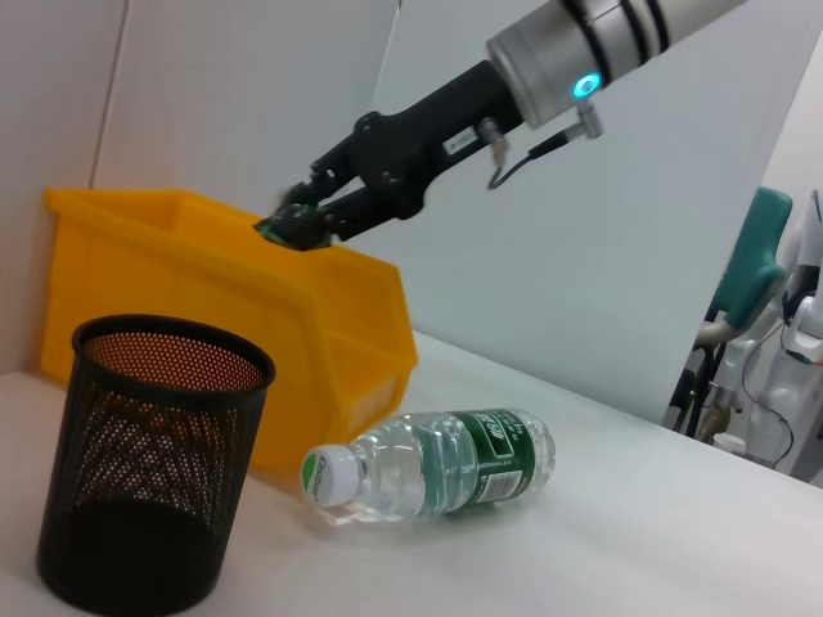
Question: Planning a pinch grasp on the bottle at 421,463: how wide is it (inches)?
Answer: 2.2

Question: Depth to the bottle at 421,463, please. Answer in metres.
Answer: 0.442

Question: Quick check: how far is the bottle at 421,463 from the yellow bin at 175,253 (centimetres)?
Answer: 18.4

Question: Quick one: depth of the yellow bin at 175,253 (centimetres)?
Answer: 44.8

